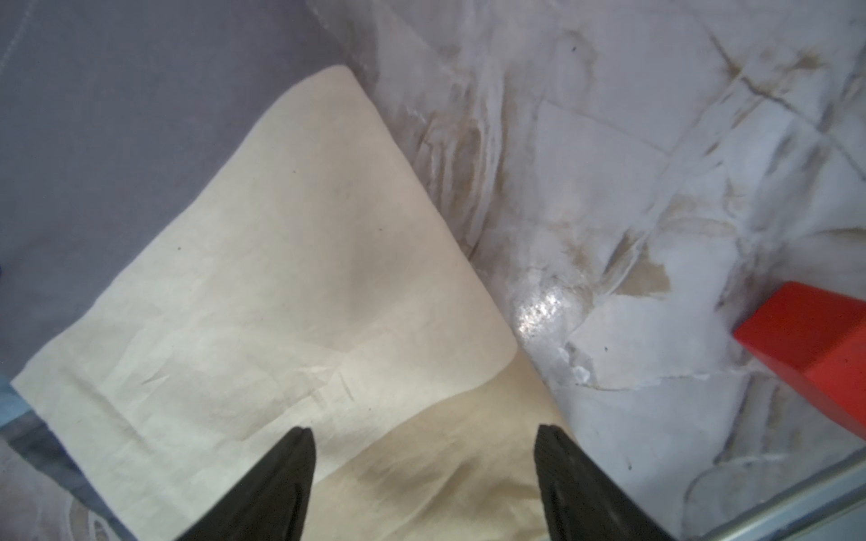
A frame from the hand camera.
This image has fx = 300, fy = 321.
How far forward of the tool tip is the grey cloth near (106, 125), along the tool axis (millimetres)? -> 57 millimetres
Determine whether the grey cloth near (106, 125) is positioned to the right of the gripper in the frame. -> No
